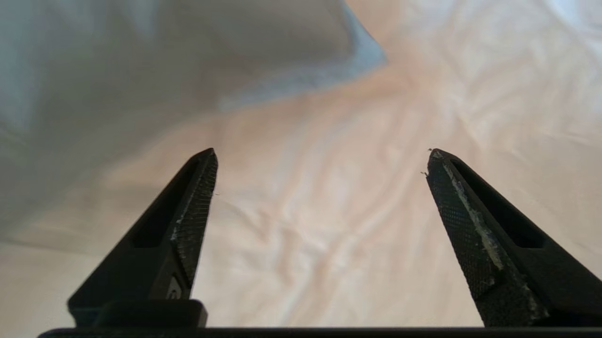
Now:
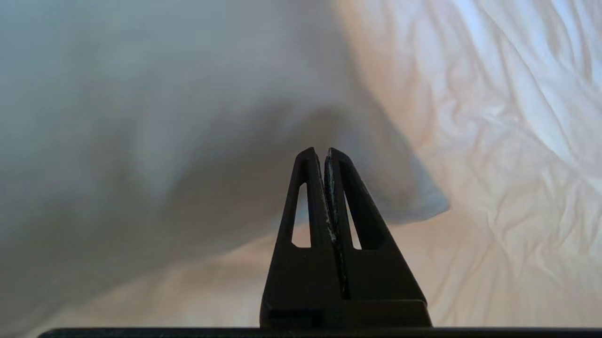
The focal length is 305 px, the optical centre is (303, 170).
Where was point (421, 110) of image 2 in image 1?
out of view
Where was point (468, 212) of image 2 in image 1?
[431, 102]
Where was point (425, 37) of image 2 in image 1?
out of view
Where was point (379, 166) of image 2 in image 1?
[324, 60]
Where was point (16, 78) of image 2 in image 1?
out of view
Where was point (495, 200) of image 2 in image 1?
[464, 85]
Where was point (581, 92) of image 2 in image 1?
out of view
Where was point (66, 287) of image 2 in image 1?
out of view
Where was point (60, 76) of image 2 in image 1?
out of view
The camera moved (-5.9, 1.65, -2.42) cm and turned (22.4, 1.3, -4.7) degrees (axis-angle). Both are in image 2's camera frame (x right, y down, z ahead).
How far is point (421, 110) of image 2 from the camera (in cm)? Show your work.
Same point in image 1: out of view, so can't triangulate
Depth: about 33.0 cm
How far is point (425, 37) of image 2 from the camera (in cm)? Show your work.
Same point in image 1: out of view, so can't triangulate
Depth: about 35.6 cm
